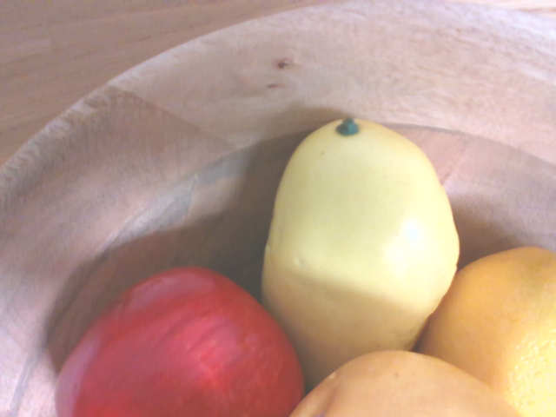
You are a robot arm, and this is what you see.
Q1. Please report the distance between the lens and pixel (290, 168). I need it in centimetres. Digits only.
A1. 16.4

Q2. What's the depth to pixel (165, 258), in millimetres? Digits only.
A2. 197

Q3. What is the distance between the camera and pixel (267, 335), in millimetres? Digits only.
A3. 165

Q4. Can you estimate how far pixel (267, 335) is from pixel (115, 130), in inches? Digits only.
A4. 3.1

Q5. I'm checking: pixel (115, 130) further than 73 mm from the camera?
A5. yes

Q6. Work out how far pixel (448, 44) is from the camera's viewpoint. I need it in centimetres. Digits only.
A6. 15.4

